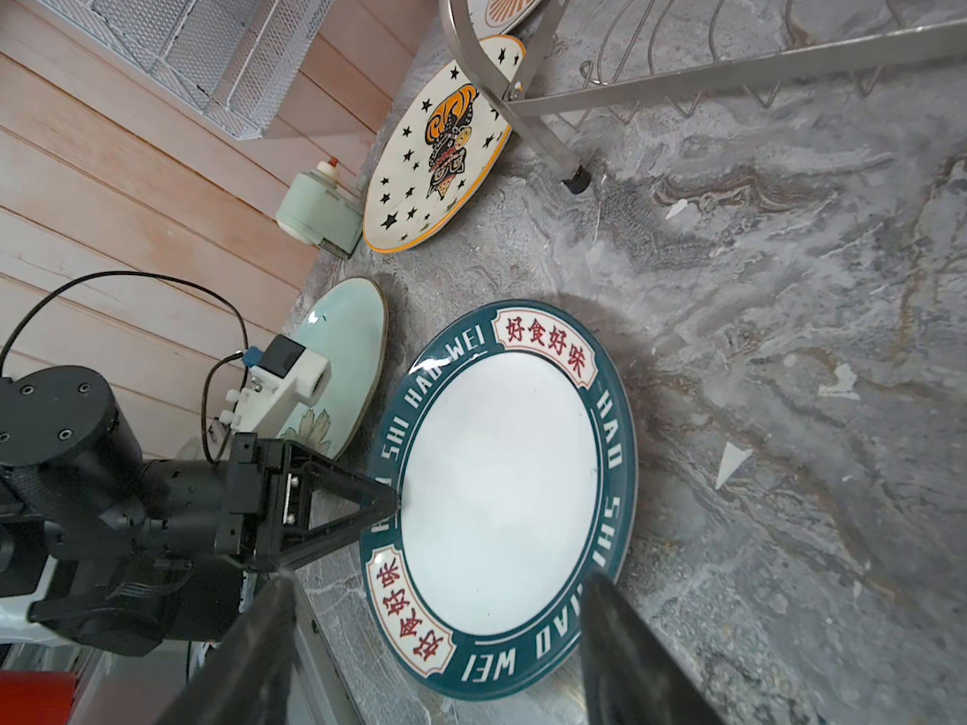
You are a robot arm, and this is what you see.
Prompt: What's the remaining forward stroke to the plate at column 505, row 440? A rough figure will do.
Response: 17 centimetres

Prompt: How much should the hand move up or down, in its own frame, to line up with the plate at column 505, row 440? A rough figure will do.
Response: 11 centimetres down

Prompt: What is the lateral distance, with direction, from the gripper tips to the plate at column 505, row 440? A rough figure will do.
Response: 5 centimetres right

